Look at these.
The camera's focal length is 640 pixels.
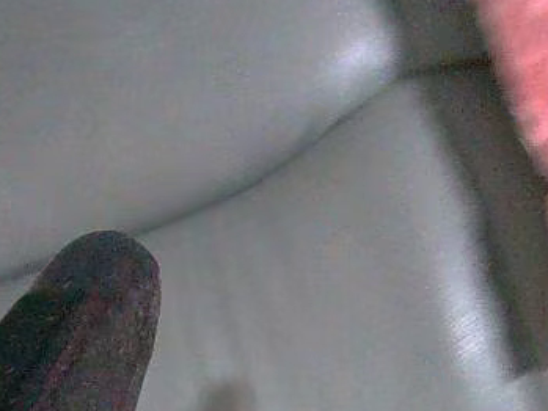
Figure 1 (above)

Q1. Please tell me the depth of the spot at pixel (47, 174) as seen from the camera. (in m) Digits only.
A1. 0.364

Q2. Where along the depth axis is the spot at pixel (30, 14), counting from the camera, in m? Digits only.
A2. 0.394

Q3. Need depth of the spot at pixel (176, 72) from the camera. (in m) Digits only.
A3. 0.356

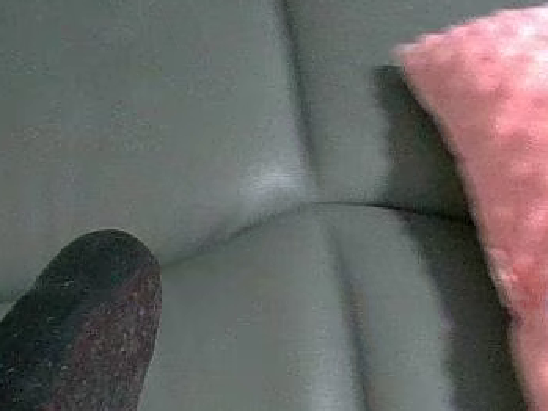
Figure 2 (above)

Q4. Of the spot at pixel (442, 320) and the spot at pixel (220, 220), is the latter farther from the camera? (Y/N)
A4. Y

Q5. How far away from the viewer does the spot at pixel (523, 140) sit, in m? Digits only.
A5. 0.291

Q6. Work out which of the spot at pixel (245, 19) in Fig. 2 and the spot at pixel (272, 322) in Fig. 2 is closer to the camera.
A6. spot at pixel (272, 322) in Fig. 2

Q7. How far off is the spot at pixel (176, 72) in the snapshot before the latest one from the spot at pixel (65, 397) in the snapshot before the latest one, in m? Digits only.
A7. 0.304

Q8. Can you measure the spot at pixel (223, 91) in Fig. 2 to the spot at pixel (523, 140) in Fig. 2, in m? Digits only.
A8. 0.201

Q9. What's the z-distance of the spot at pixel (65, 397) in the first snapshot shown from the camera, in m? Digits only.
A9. 0.068

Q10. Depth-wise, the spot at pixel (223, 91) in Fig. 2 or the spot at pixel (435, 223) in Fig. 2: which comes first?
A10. spot at pixel (435, 223) in Fig. 2

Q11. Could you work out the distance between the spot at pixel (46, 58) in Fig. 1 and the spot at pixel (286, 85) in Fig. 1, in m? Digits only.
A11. 0.146

